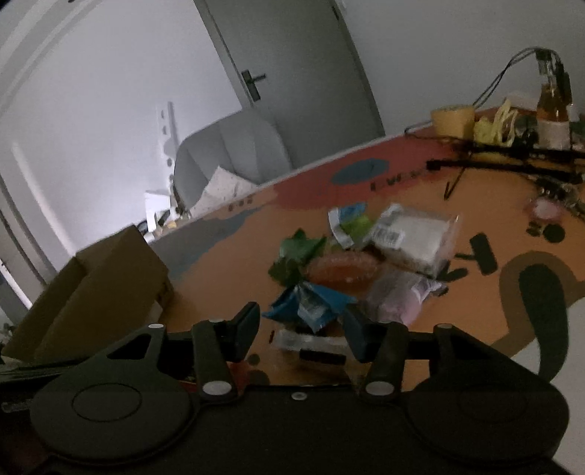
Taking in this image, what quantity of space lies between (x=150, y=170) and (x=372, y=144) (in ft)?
6.108

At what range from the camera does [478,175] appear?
27.2cm

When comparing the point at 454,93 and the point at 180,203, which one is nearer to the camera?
the point at 454,93

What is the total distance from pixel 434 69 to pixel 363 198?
3.216 ft

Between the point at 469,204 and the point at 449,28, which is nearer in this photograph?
the point at 469,204

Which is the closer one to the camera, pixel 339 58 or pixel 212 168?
pixel 212 168

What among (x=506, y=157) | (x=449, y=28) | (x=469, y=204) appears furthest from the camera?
(x=449, y=28)

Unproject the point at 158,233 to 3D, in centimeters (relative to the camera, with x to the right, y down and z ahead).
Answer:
(-93.5, -3.3, 178.4)

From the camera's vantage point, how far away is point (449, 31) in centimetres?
64.5

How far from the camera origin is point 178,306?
0.300m

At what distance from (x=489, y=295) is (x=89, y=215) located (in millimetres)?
2665

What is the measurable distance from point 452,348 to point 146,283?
29.2 cm

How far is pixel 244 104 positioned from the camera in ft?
5.681

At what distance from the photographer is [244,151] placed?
3.517 ft

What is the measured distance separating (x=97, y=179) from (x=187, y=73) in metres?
1.123

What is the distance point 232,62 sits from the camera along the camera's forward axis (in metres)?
1.581

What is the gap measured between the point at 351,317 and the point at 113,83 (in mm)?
2288

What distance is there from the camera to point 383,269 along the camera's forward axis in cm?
18.9

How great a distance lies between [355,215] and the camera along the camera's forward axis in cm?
26.0

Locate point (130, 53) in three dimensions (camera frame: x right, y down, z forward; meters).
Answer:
(-1.192, -1.341, 1.432)

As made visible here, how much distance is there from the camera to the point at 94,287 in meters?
0.208

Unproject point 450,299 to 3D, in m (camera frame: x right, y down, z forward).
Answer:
(0.110, 0.043, 0.167)

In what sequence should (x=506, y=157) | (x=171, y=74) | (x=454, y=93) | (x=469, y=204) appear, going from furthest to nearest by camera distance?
1. (x=171, y=74)
2. (x=454, y=93)
3. (x=506, y=157)
4. (x=469, y=204)
